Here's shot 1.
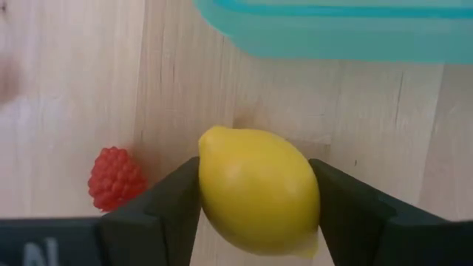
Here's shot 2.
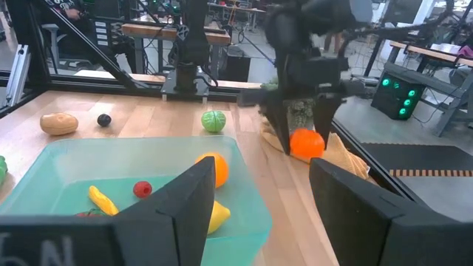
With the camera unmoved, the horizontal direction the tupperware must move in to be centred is right.
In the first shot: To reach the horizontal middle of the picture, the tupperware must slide left.
